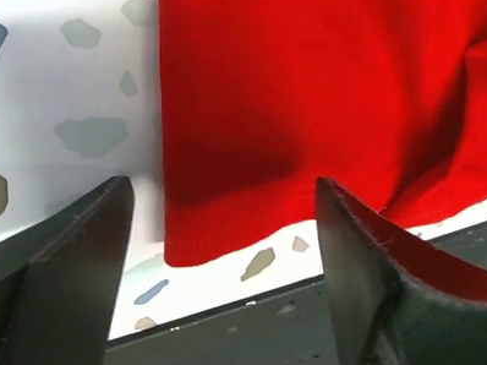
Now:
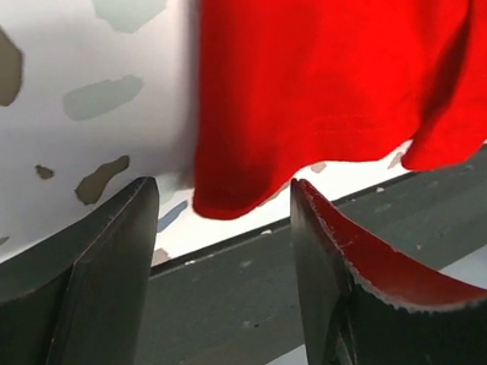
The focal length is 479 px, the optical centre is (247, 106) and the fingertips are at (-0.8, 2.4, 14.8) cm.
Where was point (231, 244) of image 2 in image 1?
[217, 312]
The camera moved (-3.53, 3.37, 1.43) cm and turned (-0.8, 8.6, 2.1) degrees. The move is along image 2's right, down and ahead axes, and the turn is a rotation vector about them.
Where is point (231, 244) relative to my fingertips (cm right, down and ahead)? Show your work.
In image 1: (217, 312)
Lens distortion: small
Without the rotation = (217, 312) rotated by (0.8, -8.6, -2.1) degrees = (152, 310)
Shift in x = 152 - 231 = -79 px
Pixels from centre = 152 - 247 = -95 px
Depth = (focal length × move right - pixels from centre × move ahead) / shift = (479 × (-3.53) - (-95) × 1.43) / (-79) = (-1690.87 - (-135.85)) / (-79) = -1555.02 / (-79) = 19.7 cm
Right of the camera = (x - centre x) × depth / focal length = (231 - 247) × 19.7 / 479 = -0.7 cm
Down from the camera = (y - centre y) × depth / focal length = (244 - 106) × 19.7 / 479 = 5.7 cm
From the fingertips = (right, down, depth) - fingertips = (-0.7, 5.7, 19.7) - (-0.8, 2.4, 14.8) = (0.1, 3.3, 4.9) cm
Between the fingers? no
